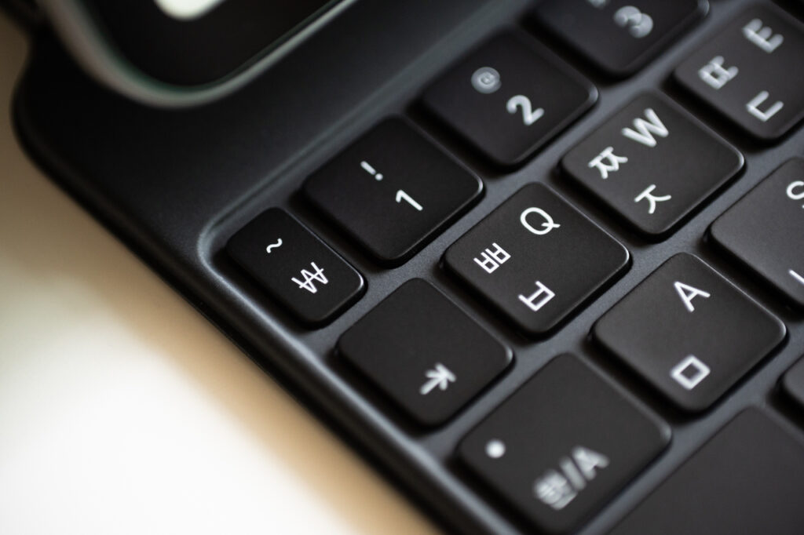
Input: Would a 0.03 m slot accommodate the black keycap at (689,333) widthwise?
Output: yes
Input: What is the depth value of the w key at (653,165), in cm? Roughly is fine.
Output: 16 cm
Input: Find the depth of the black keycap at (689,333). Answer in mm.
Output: 151 mm
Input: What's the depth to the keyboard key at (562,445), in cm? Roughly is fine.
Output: 15 cm
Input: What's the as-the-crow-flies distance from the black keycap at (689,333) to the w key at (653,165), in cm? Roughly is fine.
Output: 2 cm
